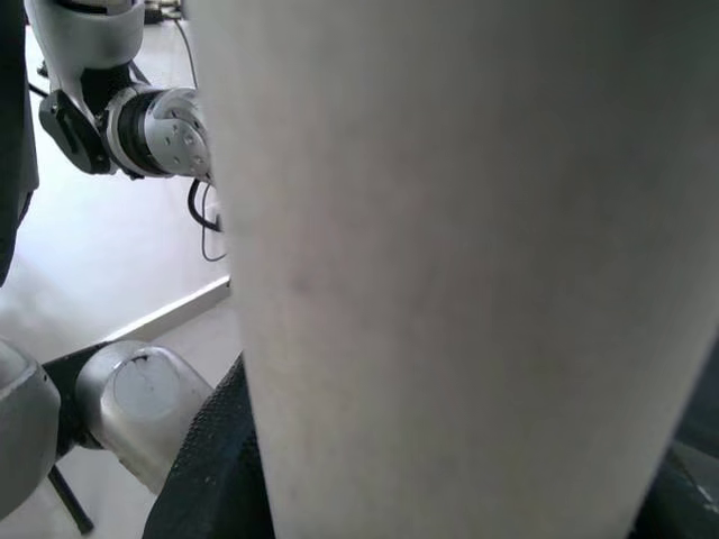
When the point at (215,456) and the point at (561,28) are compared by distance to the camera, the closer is the point at (561,28).
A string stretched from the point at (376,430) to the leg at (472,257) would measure 25 mm.
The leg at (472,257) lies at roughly 46 mm from the camera.
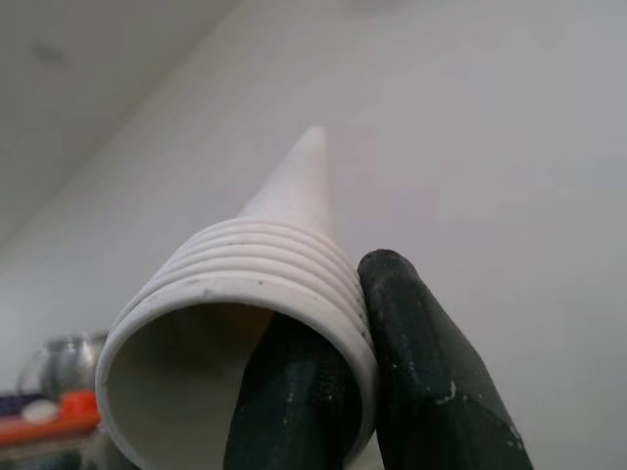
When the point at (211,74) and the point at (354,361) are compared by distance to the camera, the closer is the point at (354,361).
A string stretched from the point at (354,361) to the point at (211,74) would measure 1013 mm.
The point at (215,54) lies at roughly 966 mm from the camera.
